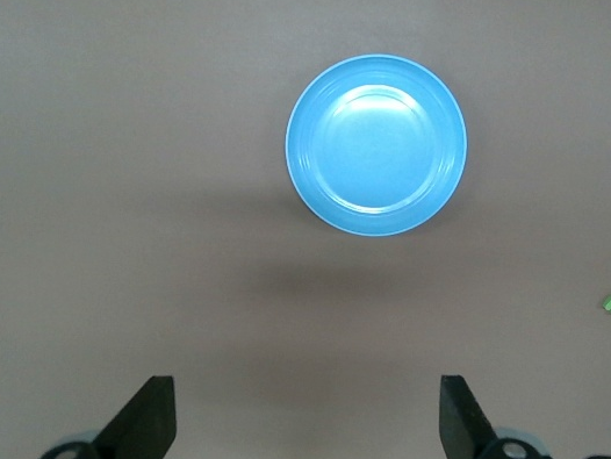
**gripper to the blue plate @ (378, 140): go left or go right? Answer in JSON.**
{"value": "right"}

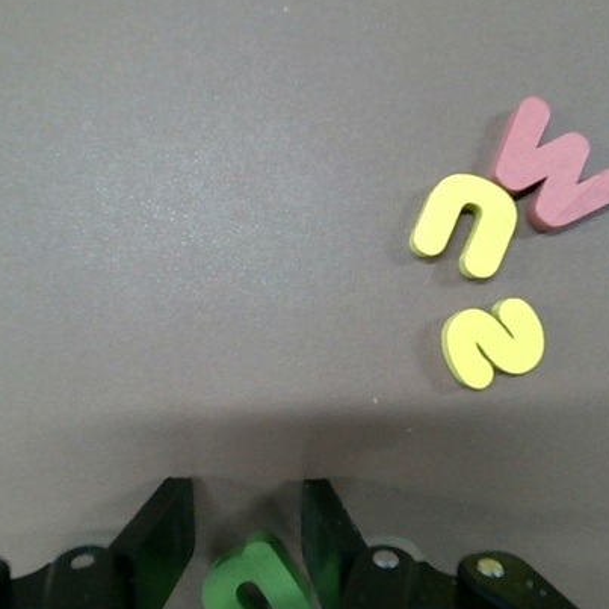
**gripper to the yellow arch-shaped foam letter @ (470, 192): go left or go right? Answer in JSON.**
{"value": "right"}

